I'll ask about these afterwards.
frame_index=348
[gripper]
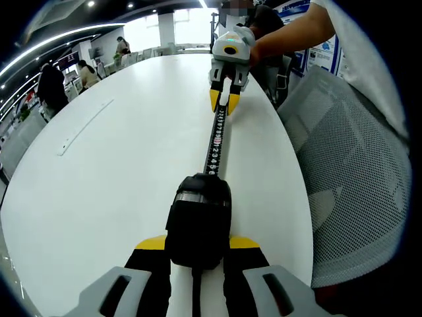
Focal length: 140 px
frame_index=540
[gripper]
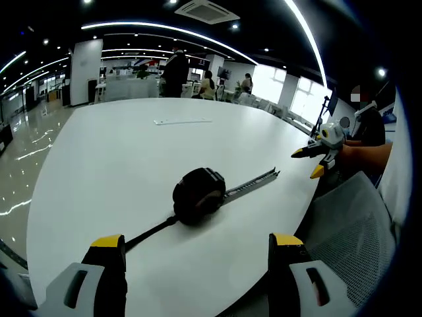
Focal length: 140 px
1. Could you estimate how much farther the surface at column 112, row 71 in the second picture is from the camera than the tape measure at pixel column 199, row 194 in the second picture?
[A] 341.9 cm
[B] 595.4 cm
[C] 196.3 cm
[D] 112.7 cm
[A]
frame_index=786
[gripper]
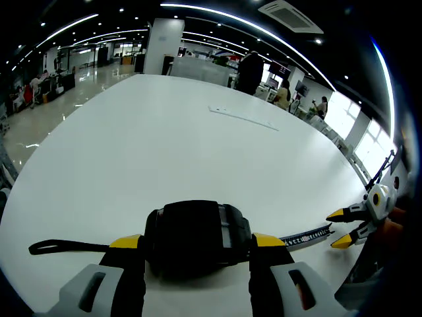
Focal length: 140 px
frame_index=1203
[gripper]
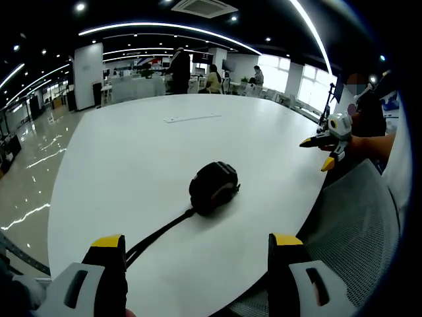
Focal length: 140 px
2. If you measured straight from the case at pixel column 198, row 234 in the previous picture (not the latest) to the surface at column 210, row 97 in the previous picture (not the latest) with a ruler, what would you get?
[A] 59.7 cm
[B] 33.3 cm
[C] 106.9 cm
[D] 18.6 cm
[A]
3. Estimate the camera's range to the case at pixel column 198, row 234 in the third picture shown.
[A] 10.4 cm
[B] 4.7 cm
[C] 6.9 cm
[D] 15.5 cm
[C]
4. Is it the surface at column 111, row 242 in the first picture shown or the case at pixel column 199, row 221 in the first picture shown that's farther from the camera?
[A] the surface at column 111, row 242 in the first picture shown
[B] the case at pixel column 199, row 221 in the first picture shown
[A]
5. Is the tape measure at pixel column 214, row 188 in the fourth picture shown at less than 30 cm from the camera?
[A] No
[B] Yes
[B]
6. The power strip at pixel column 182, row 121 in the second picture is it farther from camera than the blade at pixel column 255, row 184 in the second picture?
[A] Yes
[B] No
[A]
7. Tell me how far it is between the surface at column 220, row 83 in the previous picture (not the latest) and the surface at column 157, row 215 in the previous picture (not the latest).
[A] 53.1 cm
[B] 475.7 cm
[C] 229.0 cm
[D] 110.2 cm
[D]
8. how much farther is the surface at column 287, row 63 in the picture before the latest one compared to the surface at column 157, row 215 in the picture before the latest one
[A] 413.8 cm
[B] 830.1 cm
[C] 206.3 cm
[A]
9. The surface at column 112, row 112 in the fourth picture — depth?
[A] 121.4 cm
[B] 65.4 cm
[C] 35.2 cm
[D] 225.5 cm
[B]
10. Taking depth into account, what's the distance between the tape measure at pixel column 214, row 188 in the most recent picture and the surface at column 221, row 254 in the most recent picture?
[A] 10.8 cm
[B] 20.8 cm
[A]
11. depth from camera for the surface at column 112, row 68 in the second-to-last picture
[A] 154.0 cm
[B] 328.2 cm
[B]
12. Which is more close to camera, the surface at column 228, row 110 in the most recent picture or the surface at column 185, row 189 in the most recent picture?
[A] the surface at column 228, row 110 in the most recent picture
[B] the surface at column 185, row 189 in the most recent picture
[B]
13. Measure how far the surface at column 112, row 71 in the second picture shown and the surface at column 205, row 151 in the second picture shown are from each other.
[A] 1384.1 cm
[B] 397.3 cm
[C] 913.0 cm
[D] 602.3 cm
[D]
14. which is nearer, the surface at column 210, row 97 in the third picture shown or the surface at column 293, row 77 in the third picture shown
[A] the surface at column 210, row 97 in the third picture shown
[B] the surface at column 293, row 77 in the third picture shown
[A]
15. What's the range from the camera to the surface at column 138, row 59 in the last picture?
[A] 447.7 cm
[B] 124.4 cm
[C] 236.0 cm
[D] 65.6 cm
[A]
